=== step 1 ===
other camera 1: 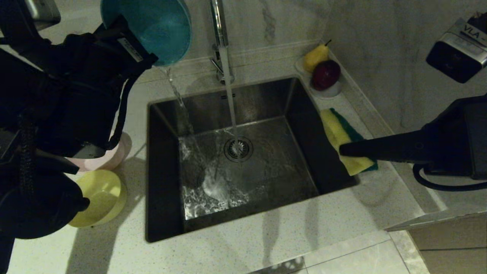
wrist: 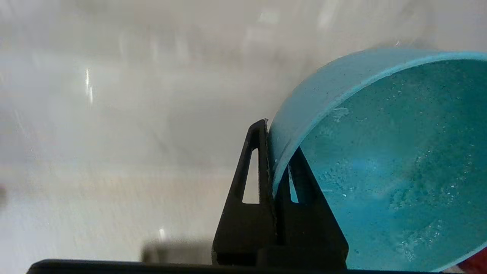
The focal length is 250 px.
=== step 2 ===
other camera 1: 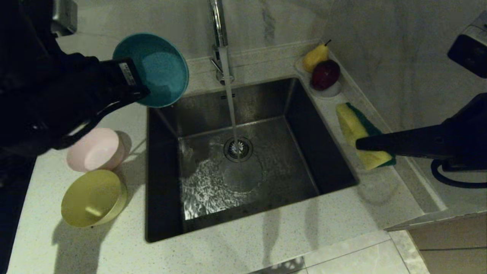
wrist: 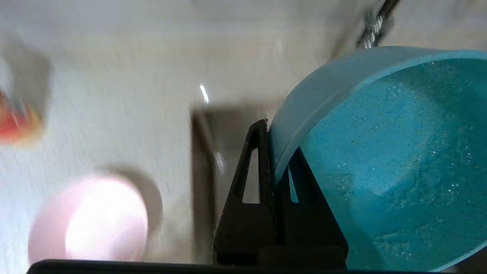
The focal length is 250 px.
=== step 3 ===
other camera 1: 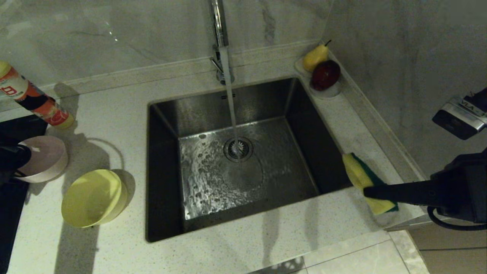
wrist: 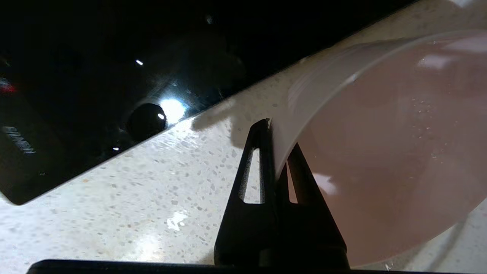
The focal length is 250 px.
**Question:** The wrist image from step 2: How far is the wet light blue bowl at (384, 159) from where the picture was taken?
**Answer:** 16.2 cm

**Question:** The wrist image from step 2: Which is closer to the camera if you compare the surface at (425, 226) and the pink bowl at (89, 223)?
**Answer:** the surface at (425, 226)

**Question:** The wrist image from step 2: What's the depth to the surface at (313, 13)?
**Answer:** 42.8 cm

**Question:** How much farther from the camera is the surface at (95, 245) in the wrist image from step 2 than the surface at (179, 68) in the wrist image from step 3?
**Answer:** 14.6 cm

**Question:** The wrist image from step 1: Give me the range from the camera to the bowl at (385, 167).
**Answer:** 17.0 cm

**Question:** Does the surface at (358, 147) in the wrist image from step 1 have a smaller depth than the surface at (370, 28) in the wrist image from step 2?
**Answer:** yes

